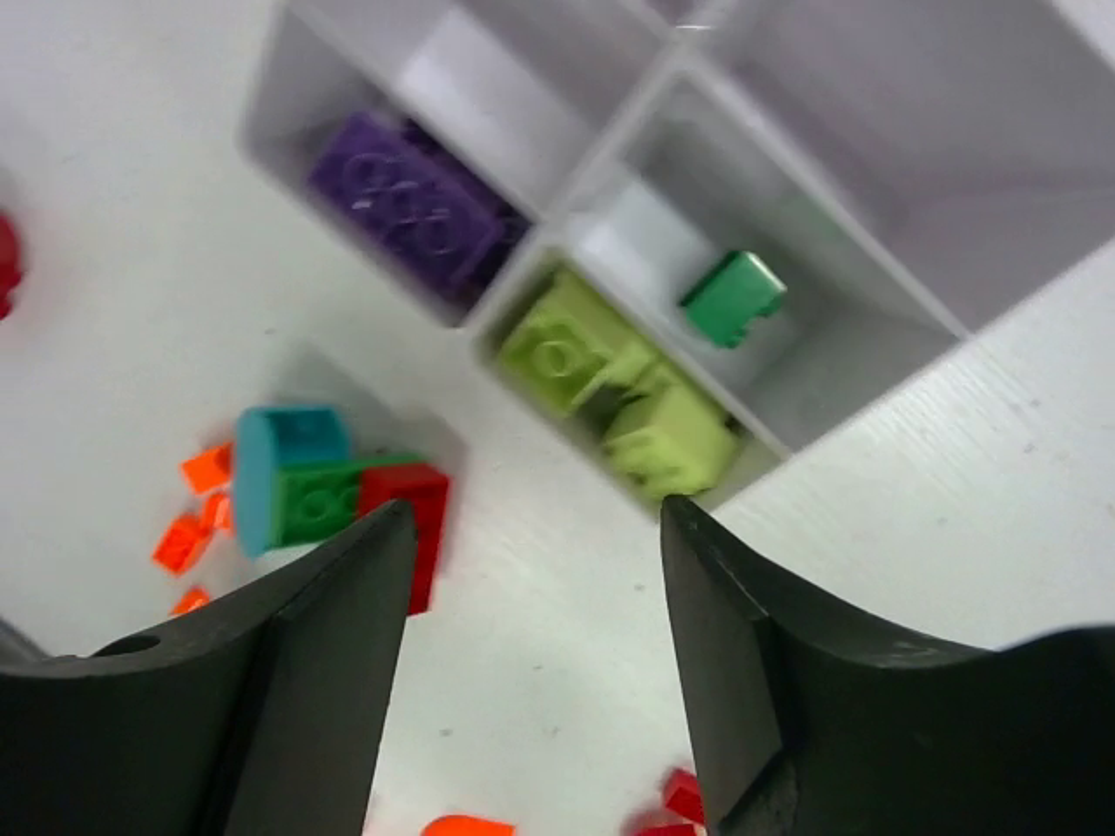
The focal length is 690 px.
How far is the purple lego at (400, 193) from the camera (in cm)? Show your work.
Real span: about 6.5 cm
Opposite edges: (335, 137), (480, 263)
Span in pixels = sqrt((480 - 335)^2 + (263 - 137)^2) = 192 px
Depth = focal length * real span / span in pixels = 690 * 6.5 / 192 = 23.4 cm
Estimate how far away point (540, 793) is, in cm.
33.7
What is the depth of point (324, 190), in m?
0.23
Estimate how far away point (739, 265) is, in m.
0.23
